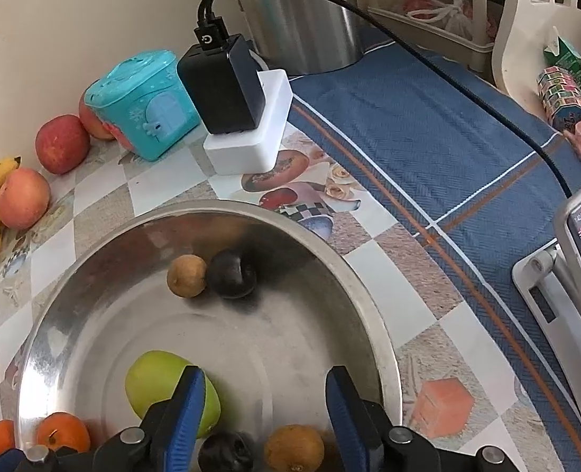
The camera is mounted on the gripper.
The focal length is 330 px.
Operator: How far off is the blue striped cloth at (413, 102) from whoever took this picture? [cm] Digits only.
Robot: 26
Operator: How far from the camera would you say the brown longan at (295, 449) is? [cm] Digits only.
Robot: 11
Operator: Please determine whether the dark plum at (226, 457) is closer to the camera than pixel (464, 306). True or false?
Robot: True.
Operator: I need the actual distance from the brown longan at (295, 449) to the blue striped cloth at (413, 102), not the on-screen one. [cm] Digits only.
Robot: 28
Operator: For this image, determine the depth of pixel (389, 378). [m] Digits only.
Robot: 0.11
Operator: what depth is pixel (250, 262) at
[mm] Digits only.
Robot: 179
